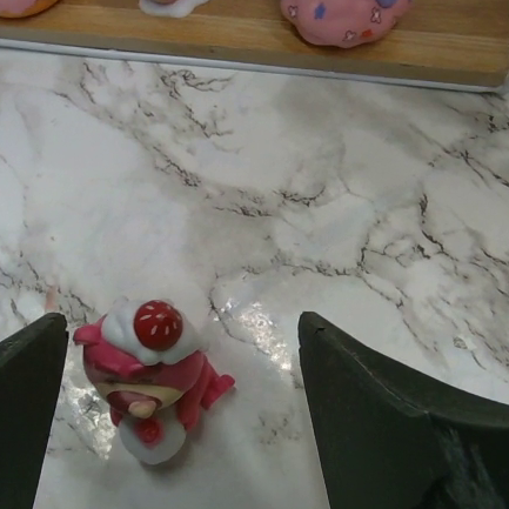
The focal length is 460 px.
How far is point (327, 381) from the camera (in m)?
0.115
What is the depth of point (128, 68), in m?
0.240
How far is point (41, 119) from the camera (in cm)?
23.6
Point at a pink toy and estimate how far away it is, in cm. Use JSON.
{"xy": [147, 364], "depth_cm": 12.3}
